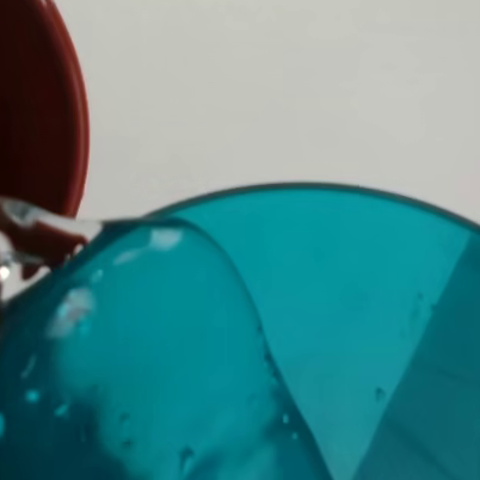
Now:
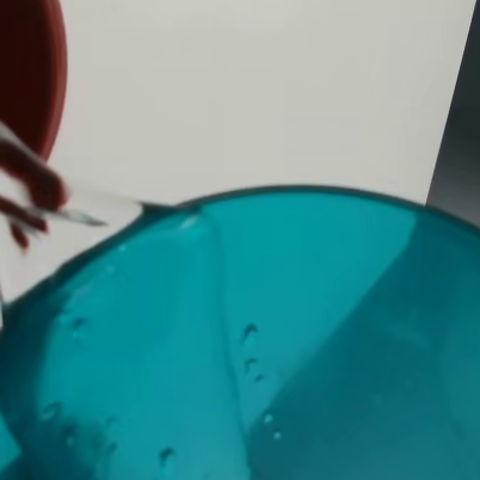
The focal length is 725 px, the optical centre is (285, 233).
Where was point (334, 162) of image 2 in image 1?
[430, 46]
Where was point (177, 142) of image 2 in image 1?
[253, 83]
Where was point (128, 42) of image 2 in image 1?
[166, 1]
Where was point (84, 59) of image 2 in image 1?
[129, 34]
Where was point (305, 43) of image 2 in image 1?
out of view
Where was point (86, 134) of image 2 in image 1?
[160, 106]
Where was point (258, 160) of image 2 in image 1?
[344, 72]
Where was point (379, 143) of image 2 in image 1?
[473, 9]
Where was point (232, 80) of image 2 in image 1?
[286, 1]
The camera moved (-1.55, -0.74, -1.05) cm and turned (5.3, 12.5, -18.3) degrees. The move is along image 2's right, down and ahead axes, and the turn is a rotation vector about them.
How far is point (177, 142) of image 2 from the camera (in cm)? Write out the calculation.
Match in image 1: (253, 83)
Lens distortion: small
Without the rotation = (253, 83) rotated by (-5.3, -12.5, 18.3) degrees = (134, 120)
Parallax in x = 134 − 177 = -43 px
Pixels from centre = 134 − 285 = -151 px
Depth = (focal length × move right − pixels from centre × move ahead) ÷ parallax = (725 × (-1.55) − (-151) × (-1.05)) ÷ (-43) = (-1123.75 − 158.55) ÷ (-43) = -1282.3 ÷ (-43) = 29.8 cm
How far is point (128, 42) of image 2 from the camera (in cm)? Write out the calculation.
Match in image 1: (166, 1)
Lens distortion: small
Without the rotation = (166, 1) rotated by (-5.3, -12.5, 18.3) degrees = (76, 11)
Parallax in x = 76 − 128 = -52 px
Pixels from centre = 76 − 285 = -209 px
Depth = (focal length × move right − pixels from centre × move ahead) ÷ parallax = (725 × (-1.55) − (-209) × (-1.05)) ÷ (-52) = (-1123.75 − 219.45) ÷ (-52) = -1343.2 ÷ (-52) = 25.8 cm
